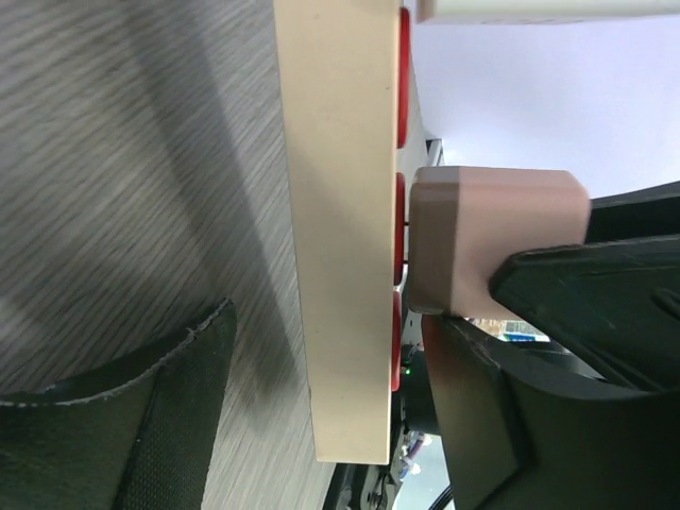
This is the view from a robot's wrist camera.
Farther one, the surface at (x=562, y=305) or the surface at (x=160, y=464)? the surface at (x=562, y=305)
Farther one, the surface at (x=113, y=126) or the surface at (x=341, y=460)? the surface at (x=341, y=460)
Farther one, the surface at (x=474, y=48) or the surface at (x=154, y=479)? the surface at (x=474, y=48)
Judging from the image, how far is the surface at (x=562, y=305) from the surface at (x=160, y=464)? 10.0 centimetres
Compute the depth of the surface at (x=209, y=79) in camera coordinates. 14.0 centimetres
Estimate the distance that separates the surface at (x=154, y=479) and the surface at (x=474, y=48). 44.6 centimetres
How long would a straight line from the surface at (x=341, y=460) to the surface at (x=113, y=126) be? 13.6 centimetres
